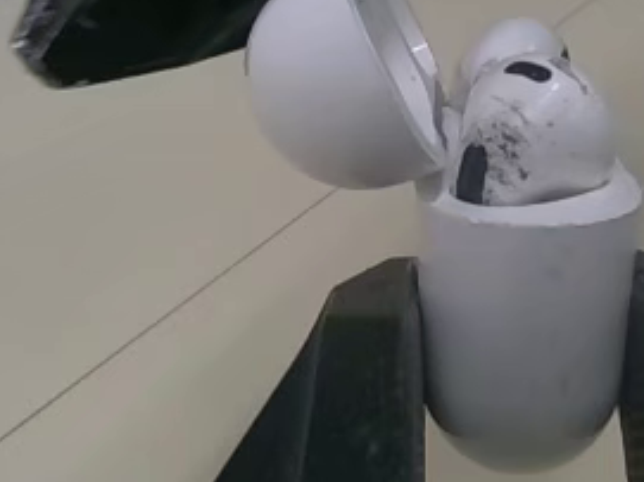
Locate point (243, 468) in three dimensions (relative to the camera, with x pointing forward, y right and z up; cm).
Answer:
(7.0, -0.5, -1.6)

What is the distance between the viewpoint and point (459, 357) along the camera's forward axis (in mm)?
83

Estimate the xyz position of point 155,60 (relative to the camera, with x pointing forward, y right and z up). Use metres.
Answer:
(0.111, -0.019, 0.021)

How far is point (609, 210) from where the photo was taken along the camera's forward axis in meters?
0.076

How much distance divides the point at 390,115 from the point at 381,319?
1.7 centimetres

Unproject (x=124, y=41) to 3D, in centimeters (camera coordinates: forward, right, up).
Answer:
(10.7, -2.2, 2.2)

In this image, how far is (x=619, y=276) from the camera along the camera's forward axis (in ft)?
0.259

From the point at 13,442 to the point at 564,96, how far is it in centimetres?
23.0

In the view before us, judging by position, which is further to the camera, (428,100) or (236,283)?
(236,283)

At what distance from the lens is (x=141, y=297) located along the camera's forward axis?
12.73 inches

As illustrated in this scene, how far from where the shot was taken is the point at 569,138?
0.251 feet

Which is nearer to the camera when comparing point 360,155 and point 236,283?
point 360,155

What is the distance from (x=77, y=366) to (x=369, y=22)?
9.30 inches

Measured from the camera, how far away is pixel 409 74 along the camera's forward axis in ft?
0.268

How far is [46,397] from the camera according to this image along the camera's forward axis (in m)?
0.285

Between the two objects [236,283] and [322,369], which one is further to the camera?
[236,283]

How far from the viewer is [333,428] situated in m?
0.069

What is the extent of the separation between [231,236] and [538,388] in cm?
27.4

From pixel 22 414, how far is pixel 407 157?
0.742ft

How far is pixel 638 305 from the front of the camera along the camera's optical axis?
8.1cm
